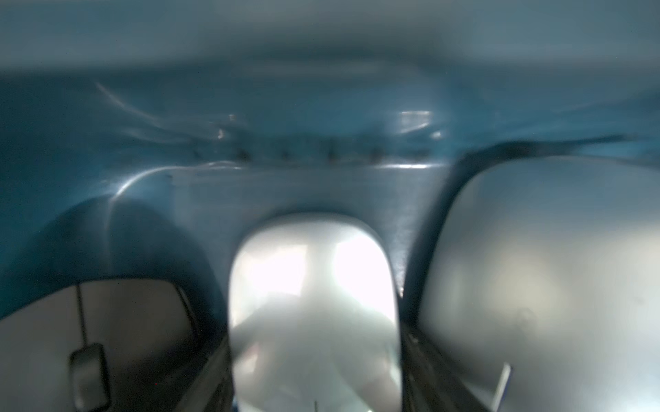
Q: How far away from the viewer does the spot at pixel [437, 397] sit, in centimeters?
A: 6 centimeters or so.
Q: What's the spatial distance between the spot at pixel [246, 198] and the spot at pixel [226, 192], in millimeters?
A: Close to 8 millimeters.
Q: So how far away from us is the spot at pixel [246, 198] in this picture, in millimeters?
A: I'd estimate 83 millimeters.
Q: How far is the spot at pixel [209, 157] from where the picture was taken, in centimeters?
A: It's about 8 centimeters away.
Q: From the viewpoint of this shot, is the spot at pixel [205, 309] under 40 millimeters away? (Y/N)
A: N
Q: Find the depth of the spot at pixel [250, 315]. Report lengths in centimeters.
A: It's 7 centimeters away.
